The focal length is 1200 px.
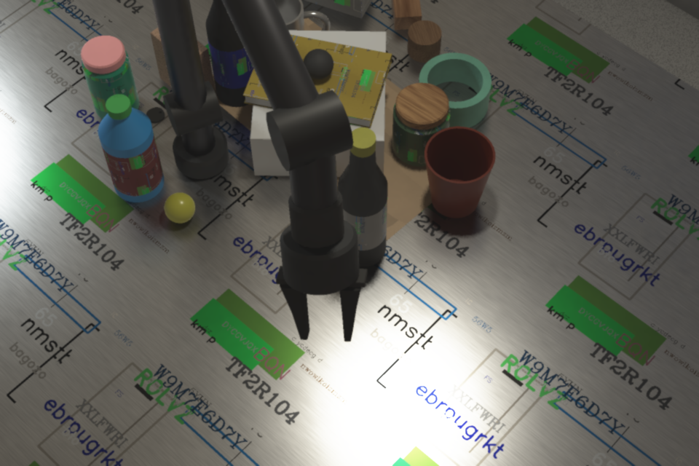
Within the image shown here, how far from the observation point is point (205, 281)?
151.9 cm

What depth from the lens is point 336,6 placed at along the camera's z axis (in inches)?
69.30

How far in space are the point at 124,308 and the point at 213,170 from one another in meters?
0.225

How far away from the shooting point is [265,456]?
139.0cm

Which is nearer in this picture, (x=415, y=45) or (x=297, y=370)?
(x=297, y=370)

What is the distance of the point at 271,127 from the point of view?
1.050 m

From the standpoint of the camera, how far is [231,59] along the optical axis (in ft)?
5.208

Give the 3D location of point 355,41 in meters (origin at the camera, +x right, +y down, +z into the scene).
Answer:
(0.008, -0.260, 1.627)

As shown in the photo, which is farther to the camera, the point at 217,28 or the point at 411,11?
the point at 411,11

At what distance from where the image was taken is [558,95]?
1678 millimetres

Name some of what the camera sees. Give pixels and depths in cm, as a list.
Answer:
- key (156, 114): 166.2 cm
- cup (458, 164): 157.4 cm

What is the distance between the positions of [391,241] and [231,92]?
1.026 feet

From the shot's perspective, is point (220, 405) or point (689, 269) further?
point (689, 269)

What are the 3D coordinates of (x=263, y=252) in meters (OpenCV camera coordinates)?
(-0.110, 0.025, 1.542)

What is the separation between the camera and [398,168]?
5.288 ft

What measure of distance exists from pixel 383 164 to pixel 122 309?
1.265 feet

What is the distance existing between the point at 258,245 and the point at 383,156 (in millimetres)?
200

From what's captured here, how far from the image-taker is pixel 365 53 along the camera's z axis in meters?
1.594
